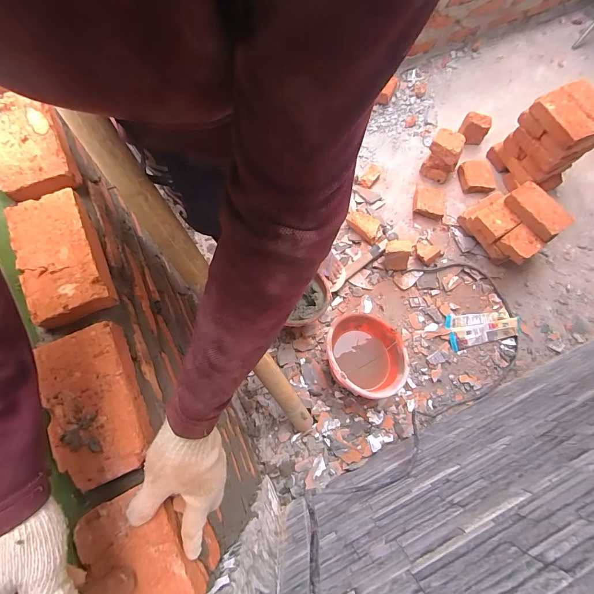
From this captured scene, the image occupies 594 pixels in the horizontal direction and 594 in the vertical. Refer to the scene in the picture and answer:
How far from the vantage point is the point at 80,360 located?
1.392 ft

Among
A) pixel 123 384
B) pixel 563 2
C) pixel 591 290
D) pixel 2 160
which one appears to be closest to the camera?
pixel 123 384

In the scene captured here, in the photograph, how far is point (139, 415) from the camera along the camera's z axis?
0.416 meters

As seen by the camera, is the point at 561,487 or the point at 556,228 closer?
the point at 561,487

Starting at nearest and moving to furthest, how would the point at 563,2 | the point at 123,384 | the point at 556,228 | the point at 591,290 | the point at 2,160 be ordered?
the point at 123,384 → the point at 2,160 → the point at 556,228 → the point at 591,290 → the point at 563,2

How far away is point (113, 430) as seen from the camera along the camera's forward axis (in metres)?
0.398

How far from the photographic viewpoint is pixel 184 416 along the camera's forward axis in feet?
1.090

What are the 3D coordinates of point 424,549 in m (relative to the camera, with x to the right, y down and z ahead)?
(0.172, 0.340, 0.446)

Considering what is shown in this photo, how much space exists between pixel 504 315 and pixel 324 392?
0.674 meters

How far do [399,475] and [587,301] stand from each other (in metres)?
0.995

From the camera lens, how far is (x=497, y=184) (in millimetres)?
1307

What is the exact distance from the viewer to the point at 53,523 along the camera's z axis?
250 mm

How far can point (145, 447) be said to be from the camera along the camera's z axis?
400 millimetres

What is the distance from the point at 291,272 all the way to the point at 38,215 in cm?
44.3

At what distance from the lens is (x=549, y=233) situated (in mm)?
1058

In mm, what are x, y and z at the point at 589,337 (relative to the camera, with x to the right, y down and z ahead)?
(991, 136, 1121)

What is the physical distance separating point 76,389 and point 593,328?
4.907ft

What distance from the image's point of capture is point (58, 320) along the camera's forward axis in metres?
0.450

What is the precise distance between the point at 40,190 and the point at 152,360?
0.308 m

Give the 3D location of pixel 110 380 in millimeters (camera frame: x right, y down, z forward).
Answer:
(-236, 105, 418)

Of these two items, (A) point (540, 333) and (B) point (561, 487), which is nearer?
(B) point (561, 487)

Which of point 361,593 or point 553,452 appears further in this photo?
point 553,452

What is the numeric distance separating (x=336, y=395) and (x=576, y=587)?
0.759m
